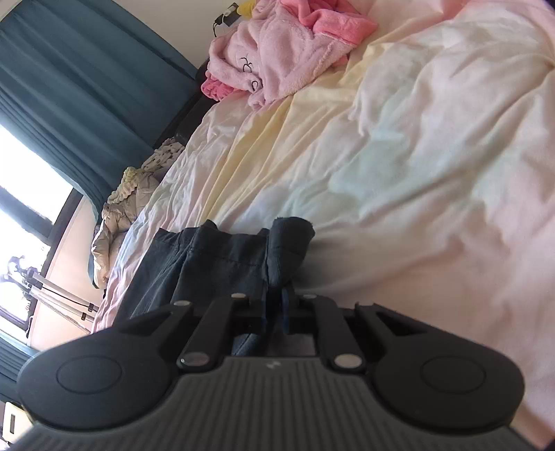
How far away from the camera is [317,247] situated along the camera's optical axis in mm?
201

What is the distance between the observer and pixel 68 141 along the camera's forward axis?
115.3 cm

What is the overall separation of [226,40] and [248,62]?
0.498 ft

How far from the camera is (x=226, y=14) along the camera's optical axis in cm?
100.5

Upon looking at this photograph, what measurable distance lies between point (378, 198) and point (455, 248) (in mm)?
76

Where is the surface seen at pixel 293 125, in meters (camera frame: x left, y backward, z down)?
(-0.029, -0.331, -0.131)

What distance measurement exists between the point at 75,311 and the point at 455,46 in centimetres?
181.8

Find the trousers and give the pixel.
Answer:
(287, 243)

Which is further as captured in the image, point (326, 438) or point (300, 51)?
point (300, 51)

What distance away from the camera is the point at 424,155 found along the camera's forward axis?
0.16m

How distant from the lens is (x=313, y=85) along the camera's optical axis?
1.085 feet

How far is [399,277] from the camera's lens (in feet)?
0.45

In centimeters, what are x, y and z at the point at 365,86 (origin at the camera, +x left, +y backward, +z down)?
(-10.6, -24.9, -15.4)

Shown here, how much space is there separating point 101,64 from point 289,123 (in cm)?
168.9

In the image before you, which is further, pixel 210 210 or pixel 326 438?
pixel 210 210

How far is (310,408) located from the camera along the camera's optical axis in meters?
0.04

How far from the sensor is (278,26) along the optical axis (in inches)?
13.89

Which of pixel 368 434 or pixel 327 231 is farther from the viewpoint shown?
pixel 327 231
